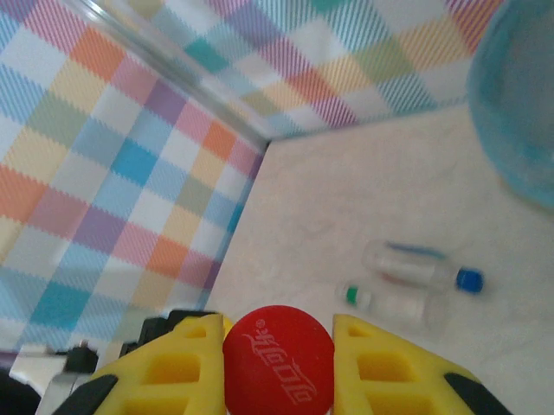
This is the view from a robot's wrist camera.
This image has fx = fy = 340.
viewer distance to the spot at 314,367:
2.8 in.
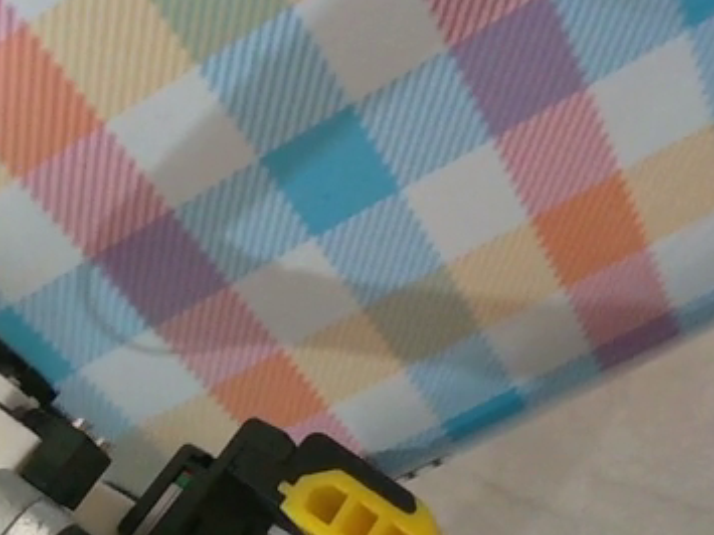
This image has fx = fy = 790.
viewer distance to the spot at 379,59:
24.8 in.
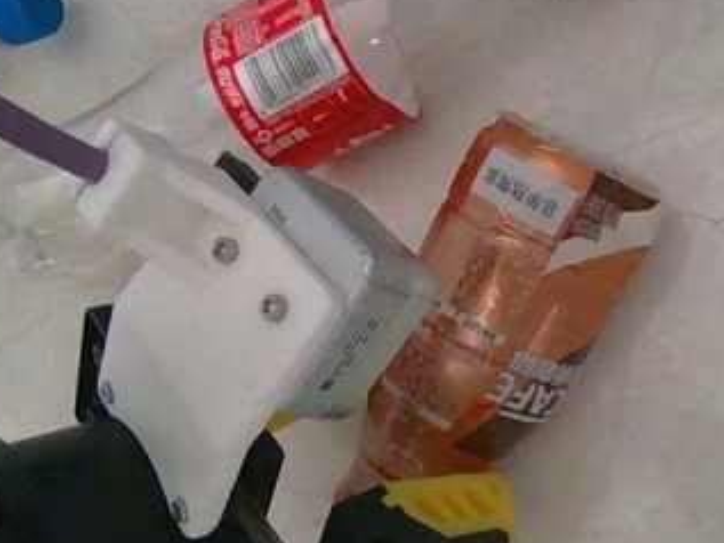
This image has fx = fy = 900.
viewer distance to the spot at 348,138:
11.8 in.
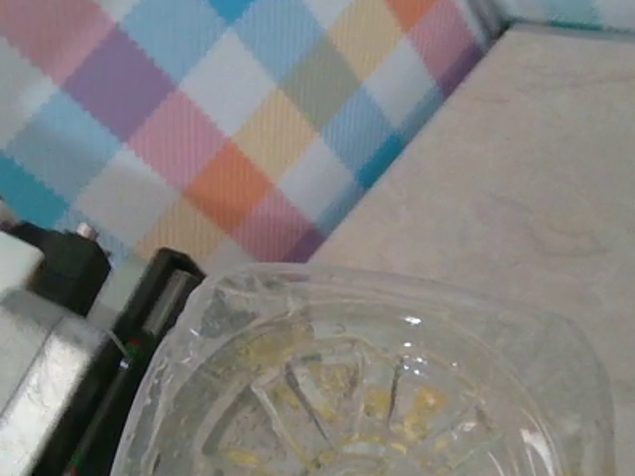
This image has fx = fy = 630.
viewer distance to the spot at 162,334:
7.7 in.
